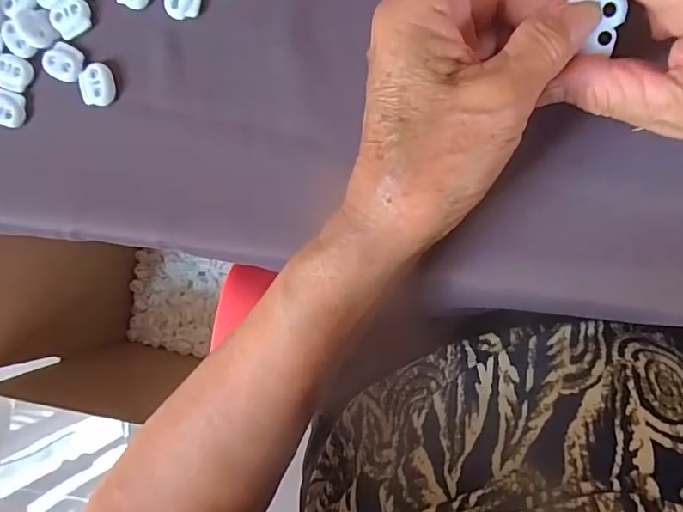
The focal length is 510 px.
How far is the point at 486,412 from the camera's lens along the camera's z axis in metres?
0.251

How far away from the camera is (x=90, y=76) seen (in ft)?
0.959

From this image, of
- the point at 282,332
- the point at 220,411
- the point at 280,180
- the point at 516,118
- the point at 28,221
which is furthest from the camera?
the point at 28,221

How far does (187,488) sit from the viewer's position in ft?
0.760

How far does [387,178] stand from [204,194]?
0.476ft

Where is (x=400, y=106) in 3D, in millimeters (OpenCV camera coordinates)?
(21, -51, 174)

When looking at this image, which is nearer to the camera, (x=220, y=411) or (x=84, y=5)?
(x=220, y=411)

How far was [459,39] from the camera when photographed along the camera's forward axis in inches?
6.94

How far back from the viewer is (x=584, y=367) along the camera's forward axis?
9.72 inches

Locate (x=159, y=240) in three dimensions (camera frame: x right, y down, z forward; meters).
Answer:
(-0.098, -0.008, 0.294)

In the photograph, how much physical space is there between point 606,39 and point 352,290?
13.7 centimetres

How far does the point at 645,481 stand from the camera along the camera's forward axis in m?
0.201

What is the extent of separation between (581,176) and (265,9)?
179 millimetres

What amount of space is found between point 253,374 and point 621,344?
0.187 m

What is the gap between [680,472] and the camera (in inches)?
8.04

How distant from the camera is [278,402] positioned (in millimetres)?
219

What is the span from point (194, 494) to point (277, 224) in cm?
13.4

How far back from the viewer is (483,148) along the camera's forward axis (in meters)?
0.168

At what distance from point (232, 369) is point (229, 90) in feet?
0.478

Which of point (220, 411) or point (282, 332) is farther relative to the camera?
point (220, 411)

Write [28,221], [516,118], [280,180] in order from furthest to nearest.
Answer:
[28,221], [280,180], [516,118]

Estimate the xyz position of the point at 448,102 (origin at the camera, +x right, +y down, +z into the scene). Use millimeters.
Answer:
(36, -52, 168)
